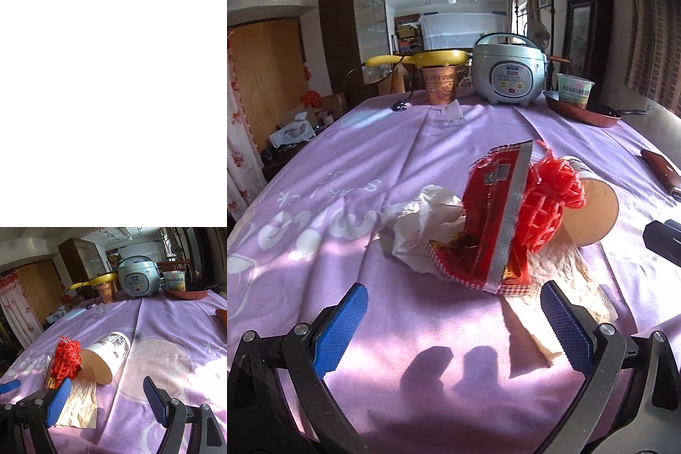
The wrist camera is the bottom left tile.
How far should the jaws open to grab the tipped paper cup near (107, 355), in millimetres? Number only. 60
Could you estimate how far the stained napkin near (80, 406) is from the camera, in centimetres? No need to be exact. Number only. 17
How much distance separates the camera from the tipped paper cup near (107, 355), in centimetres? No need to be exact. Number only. 16
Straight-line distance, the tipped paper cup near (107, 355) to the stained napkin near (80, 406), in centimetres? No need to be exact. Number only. 9
